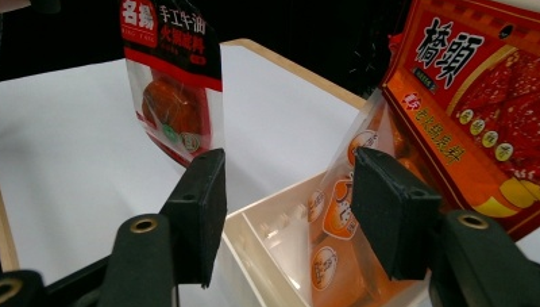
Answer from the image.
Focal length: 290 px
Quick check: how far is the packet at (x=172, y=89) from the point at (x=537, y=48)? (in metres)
Close to 0.206 m.

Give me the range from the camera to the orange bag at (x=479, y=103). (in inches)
About 6.3 in from the camera.

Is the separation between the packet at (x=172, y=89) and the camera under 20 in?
Yes.

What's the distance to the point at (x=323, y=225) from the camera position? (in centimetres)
Roughly 26.6 cm.

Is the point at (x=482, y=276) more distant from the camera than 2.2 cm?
Yes.

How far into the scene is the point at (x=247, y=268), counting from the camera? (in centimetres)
I'd estimate 27.9 cm.

